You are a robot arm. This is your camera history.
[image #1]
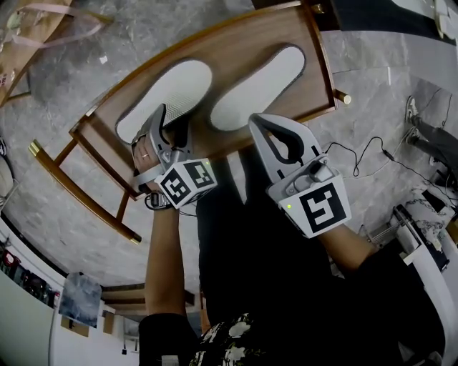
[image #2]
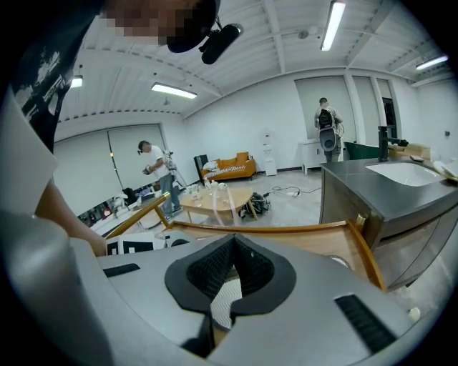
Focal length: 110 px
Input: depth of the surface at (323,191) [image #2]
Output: Looks like 0.50 meters.
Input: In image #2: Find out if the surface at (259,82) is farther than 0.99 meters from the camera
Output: Yes
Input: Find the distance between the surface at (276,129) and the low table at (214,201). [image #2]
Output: approx 2.62 meters
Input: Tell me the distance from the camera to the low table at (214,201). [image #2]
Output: Depth: 0.96 meters.
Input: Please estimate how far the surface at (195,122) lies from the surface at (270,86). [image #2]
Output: Looks like 2.72 meters.
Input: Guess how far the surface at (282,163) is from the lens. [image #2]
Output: About 2.88 meters.
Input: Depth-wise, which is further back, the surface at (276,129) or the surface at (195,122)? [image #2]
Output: The surface at (195,122), by depth.
